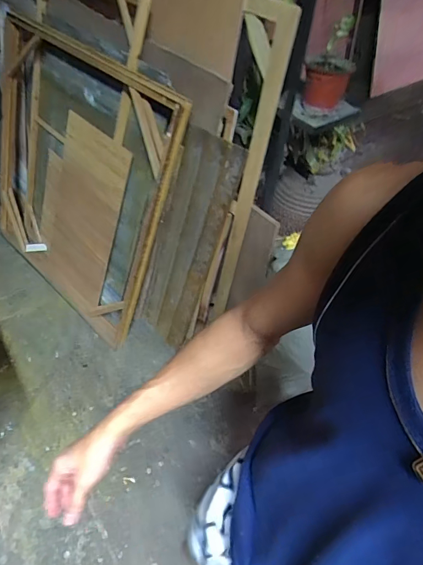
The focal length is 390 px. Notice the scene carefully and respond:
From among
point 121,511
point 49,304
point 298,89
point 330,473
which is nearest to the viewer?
point 330,473

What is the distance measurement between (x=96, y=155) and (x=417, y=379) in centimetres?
149.2

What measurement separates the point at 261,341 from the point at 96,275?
1.40 metres

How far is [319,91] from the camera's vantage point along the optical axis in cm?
104.2

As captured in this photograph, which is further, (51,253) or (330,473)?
(51,253)

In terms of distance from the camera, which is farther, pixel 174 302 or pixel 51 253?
pixel 51 253

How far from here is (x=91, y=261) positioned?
68.73 inches

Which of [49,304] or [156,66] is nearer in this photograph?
[156,66]

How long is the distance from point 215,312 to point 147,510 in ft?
2.62

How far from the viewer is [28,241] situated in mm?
2061

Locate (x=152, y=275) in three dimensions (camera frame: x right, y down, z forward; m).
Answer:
(-0.247, -0.031, 1.604)

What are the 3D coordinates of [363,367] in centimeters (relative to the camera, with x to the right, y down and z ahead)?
(9.9, 5.5, 25.0)

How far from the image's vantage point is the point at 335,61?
1.08 metres

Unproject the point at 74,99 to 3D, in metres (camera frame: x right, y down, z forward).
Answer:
(-0.544, -0.728, 1.531)

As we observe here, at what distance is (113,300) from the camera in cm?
174.3

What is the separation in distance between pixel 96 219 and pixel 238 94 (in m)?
0.78

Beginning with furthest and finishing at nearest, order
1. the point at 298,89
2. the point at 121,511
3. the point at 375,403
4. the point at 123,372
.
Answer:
the point at 123,372
the point at 121,511
the point at 298,89
the point at 375,403

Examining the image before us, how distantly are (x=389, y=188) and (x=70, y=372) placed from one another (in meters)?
1.56

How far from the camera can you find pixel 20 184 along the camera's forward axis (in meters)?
2.30

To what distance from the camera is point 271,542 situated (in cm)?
42.9

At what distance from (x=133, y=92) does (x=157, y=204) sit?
0.37m

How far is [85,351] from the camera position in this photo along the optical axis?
66.07 inches

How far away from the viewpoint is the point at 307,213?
5.187 ft
